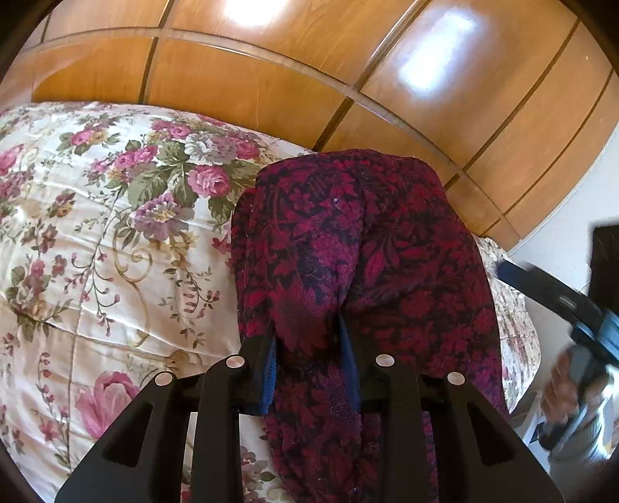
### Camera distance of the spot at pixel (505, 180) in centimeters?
56.5 cm

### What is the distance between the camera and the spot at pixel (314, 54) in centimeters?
30.7 cm

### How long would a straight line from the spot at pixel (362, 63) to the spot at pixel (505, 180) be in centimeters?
61.5 cm

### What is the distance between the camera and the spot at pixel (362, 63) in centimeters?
32.4 cm

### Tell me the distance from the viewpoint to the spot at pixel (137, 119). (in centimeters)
23.4 cm

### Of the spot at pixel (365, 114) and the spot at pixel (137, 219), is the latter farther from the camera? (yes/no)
no

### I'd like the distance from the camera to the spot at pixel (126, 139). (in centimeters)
21.2 cm

